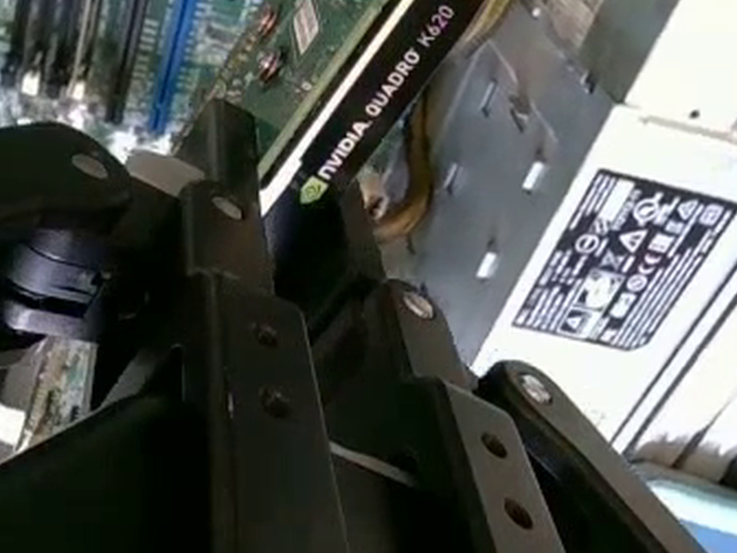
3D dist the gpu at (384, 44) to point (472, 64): 26 cm.
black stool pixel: Not in the image.
